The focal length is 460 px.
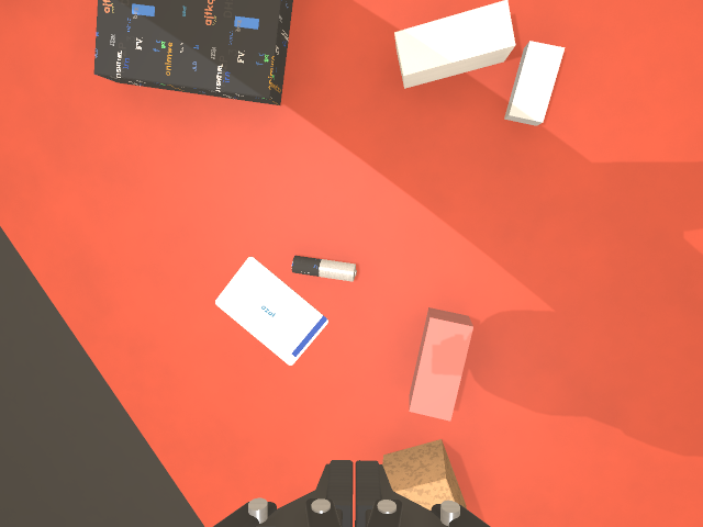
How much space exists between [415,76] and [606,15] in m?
0.142

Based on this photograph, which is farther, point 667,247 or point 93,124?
point 93,124

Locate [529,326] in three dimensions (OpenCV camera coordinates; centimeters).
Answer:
(14.1, 5.0, 36.0)

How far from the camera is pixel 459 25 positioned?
296 mm

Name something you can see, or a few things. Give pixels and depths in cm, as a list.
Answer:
- card (271,311): 38.5 cm
- block (439,363): 34.3 cm
- box (423,474): 34.4 cm
- battery (324,268): 35.9 cm

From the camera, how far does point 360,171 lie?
0.358 metres

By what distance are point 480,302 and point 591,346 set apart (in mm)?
91

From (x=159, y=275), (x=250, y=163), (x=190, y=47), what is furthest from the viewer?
(x=159, y=275)

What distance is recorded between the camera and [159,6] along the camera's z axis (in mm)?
329

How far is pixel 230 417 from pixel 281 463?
62 mm

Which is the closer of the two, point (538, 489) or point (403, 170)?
point (403, 170)

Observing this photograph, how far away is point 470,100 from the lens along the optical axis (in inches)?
13.37

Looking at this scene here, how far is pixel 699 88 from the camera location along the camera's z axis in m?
0.319

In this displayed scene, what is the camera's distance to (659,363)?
1.152 feet

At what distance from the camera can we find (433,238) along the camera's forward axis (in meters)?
0.359

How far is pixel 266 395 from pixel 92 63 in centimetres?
31.2

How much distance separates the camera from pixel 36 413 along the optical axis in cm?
141.3

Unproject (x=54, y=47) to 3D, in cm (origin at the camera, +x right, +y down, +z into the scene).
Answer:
(-24.4, -17.7, 37.5)
